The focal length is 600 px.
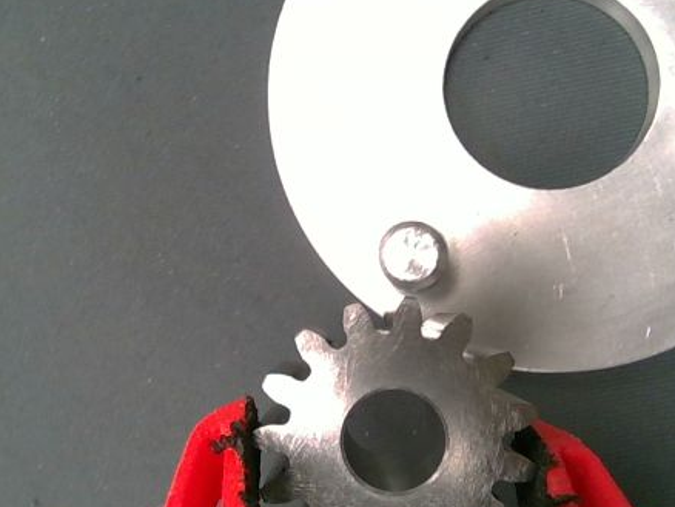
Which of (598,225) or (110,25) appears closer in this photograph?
(598,225)

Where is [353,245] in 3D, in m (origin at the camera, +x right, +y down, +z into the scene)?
(0.004, -0.002, 0.146)

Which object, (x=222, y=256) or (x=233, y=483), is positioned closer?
(x=233, y=483)

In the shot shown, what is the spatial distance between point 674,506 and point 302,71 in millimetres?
139

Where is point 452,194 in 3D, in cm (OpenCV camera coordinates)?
(2.7, -1.4, 14.4)

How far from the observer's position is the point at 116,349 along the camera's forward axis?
0.156m

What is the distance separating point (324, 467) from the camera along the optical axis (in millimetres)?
82

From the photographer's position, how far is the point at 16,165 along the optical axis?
0.161 metres

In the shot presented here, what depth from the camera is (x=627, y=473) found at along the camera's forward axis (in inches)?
5.65

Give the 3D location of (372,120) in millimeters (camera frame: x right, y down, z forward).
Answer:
(8, -32, 147)

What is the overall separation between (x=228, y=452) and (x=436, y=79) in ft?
0.339

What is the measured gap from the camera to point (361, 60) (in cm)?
14.9

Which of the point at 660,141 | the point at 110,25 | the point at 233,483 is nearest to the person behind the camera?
the point at 233,483

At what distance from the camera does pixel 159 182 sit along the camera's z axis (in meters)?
0.158

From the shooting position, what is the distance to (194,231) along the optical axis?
6.15 inches

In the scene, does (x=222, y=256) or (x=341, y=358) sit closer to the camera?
(x=341, y=358)

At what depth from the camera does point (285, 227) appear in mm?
154

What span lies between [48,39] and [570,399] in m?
0.165

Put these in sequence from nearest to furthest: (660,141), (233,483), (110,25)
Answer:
(233,483) → (660,141) → (110,25)

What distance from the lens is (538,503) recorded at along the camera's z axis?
7.8 cm

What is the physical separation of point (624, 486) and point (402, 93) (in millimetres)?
110

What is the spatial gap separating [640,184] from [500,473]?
0.289ft
